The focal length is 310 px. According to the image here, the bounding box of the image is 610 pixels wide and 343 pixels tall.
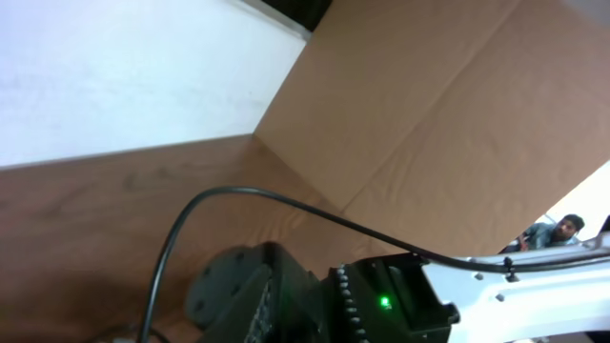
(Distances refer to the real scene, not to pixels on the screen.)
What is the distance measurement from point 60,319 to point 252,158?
25.45 inches

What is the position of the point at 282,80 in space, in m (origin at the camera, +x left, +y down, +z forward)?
(0.081, -0.298, 1.008)

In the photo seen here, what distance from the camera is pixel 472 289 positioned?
0.735 feet

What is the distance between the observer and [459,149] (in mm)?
863

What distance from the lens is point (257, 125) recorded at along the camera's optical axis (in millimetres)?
1084

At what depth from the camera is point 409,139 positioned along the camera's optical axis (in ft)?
2.976

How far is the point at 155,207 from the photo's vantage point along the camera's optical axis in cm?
57.0

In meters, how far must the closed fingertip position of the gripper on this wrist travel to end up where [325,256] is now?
0.698

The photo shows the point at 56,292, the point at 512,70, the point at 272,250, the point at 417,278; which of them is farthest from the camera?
the point at 512,70

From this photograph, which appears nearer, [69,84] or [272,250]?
[272,250]

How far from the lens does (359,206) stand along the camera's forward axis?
1.005 meters

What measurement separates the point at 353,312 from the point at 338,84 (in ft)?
3.061

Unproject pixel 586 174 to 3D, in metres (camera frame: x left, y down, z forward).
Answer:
(-0.700, 0.007, 0.768)

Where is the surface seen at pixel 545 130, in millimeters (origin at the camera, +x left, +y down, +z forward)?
(-606, -107, 780)

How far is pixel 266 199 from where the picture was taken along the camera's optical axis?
2.672 feet

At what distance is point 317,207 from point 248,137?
338 millimetres

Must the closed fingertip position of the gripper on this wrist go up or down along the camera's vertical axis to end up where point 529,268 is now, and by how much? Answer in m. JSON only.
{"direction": "down", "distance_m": 0.040}

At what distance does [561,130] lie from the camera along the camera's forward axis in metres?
0.768

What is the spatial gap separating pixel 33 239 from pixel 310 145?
74.7 centimetres

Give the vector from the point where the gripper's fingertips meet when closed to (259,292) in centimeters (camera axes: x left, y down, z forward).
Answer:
(1.1, -0.5, -2.0)

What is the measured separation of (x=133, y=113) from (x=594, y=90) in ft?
3.365

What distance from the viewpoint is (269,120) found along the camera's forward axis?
3.491 ft

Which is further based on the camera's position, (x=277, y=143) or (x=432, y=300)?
(x=277, y=143)

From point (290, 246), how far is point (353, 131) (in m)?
0.427

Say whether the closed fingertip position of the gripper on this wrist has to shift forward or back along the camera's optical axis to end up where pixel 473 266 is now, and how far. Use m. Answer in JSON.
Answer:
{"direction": "forward", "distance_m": 0.144}

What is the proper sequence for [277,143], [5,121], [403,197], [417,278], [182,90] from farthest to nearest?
[277,143] → [403,197] → [182,90] → [5,121] → [417,278]

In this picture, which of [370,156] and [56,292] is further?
[370,156]
